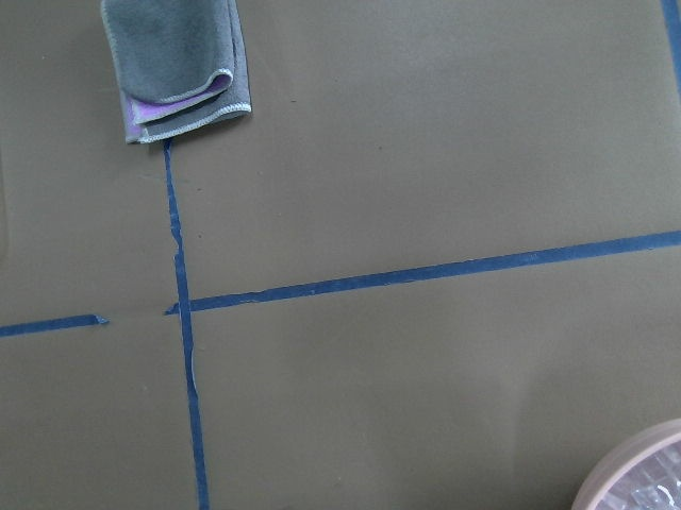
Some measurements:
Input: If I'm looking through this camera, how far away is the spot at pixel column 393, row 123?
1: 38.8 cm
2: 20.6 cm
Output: 1
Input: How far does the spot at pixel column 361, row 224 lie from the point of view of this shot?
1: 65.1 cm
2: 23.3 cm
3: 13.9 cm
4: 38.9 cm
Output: 4
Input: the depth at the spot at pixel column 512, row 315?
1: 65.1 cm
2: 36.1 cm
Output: 2
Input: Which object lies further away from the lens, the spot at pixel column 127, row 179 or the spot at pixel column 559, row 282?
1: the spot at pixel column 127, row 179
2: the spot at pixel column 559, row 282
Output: 1
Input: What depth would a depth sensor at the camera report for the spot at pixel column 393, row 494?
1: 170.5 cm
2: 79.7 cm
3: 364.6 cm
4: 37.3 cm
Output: 4
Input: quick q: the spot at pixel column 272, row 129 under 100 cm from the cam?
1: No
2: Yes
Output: 2
